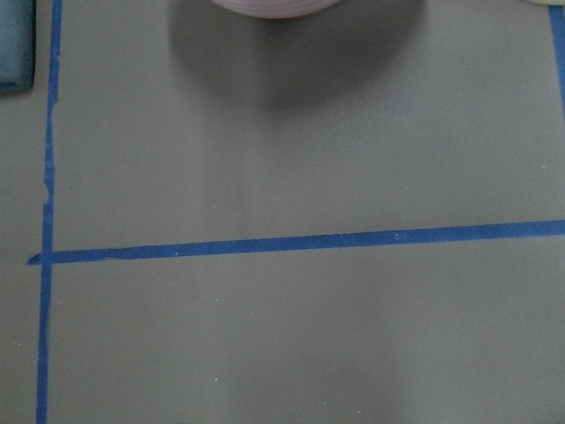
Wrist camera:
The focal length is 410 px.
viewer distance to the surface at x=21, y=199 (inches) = 13.5
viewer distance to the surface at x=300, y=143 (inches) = 12.1
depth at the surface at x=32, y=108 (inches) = 13.9
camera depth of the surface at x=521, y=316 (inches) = 10.6
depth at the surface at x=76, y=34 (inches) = 13.9
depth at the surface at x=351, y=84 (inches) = 12.1
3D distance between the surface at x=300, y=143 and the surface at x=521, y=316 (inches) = 7.6
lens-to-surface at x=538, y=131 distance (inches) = 11.1
